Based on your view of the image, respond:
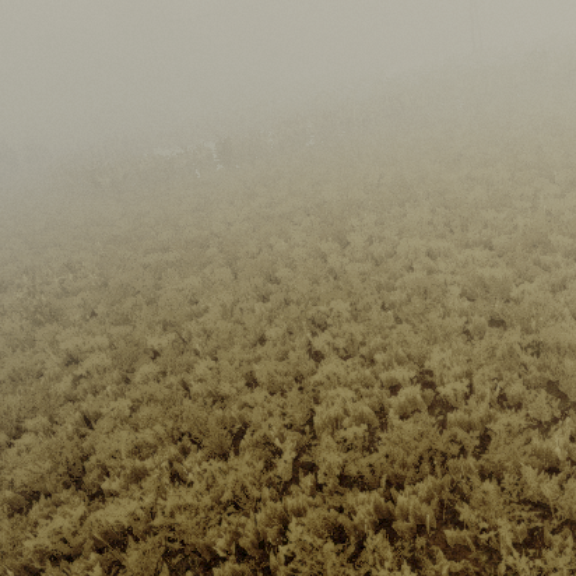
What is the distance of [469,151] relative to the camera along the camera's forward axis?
15955 millimetres

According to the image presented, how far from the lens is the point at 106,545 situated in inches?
243

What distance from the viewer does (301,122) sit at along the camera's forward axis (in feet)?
85.9

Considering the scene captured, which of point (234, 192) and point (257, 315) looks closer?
point (257, 315)

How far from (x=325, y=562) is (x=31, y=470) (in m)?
4.72

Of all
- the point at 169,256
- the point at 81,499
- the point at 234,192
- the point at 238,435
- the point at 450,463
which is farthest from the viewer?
the point at 234,192

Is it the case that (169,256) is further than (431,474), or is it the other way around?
(169,256)

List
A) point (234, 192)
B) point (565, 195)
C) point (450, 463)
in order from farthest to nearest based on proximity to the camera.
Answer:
point (234, 192) > point (565, 195) > point (450, 463)

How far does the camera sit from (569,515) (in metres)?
4.49

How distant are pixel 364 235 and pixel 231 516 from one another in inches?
303

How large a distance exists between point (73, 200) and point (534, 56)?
29283mm

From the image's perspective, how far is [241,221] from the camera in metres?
15.7

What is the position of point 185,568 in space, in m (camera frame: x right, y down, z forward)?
(-1.16, 3.26, 5.54)

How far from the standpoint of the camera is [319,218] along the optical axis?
44.4 feet

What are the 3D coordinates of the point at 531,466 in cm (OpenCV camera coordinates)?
(287, 209, 495)

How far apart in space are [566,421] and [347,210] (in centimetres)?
985

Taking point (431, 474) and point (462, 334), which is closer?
point (431, 474)

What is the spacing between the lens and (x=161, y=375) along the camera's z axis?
8919 millimetres

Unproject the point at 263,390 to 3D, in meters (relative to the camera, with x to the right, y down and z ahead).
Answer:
(-0.34, 1.61, 7.25)

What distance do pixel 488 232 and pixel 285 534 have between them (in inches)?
314

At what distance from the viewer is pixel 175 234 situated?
17.0 metres

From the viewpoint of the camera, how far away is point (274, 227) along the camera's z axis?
1373 cm
